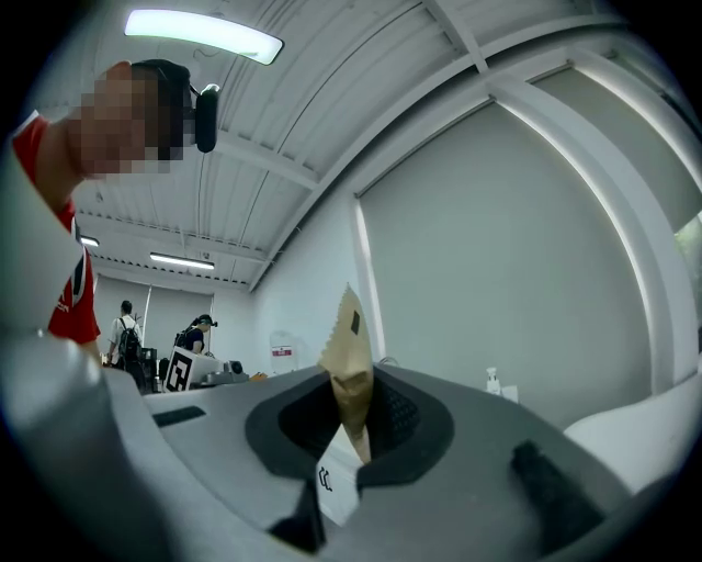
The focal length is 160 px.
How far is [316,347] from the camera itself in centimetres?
143.3

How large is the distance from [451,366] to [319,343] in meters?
1.05

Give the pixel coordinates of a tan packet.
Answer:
[349, 357]

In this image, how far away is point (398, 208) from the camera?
1208mm

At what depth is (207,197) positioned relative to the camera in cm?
151.5

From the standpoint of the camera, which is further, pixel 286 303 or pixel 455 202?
pixel 286 303

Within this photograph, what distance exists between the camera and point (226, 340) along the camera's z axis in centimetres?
323.4

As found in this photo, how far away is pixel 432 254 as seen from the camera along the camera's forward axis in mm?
961

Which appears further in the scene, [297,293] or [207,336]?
[207,336]

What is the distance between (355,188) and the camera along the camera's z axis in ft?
4.98

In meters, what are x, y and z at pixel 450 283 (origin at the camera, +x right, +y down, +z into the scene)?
(0.555, 0.020, 0.857)

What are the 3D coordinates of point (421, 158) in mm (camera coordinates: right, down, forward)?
(559, -978, 1095)

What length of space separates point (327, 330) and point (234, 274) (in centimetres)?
344.1

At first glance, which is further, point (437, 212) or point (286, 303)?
point (286, 303)

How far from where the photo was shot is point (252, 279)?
3702mm

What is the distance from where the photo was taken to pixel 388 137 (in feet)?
3.76

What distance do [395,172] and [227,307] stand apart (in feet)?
14.55

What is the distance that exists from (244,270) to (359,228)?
320.9 cm
